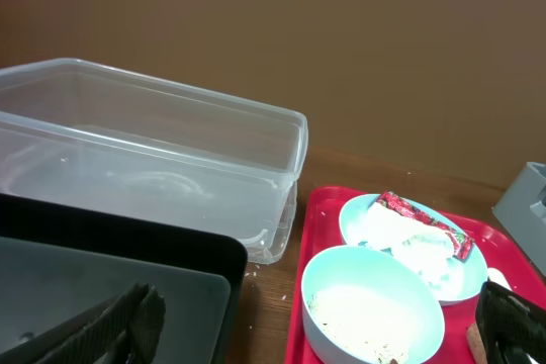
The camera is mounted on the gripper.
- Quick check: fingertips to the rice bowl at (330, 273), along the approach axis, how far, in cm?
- Approx. 16.6 cm.
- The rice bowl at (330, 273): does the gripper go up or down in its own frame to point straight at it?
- Down.
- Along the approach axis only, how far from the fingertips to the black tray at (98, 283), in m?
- Approx. 0.132 m.
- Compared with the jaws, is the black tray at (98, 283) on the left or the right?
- Left.
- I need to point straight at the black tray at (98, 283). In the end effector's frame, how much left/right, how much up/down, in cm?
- 18.1 cm left, then 11.9 cm down.
